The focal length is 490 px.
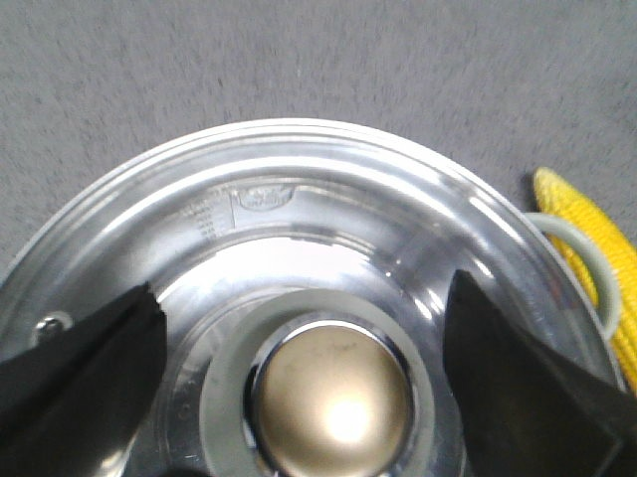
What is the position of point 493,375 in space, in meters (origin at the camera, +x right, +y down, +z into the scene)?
(0.033, 0.031, 0.095)

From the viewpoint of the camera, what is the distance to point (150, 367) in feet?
0.34

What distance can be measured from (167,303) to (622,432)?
0.727ft

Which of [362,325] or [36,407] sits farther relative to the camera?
[362,325]

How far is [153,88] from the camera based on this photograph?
15.28 inches

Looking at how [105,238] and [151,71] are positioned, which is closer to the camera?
[105,238]

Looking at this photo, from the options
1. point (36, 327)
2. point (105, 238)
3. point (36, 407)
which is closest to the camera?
point (36, 407)

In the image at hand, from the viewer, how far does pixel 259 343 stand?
0.15 metres

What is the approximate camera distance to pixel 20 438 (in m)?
0.06

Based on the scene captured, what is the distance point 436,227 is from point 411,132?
0.18 m

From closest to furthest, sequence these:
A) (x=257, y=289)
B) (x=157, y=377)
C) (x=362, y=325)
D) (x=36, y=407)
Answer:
(x=36, y=407) < (x=157, y=377) < (x=362, y=325) < (x=257, y=289)

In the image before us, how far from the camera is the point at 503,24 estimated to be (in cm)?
46.2

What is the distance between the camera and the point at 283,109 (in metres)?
0.39

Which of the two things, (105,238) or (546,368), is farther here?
(105,238)

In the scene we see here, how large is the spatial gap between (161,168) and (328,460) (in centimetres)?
13.9

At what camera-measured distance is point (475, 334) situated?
0.339ft

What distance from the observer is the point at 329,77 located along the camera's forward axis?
413 mm

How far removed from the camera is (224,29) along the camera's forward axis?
16.64 inches

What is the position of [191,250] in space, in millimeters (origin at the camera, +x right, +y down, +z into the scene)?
(-65, 17, 247)

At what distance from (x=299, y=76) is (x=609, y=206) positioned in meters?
0.27

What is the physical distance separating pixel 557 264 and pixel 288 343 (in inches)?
5.33

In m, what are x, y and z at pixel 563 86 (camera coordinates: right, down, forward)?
(0.217, -0.115, 0.437)
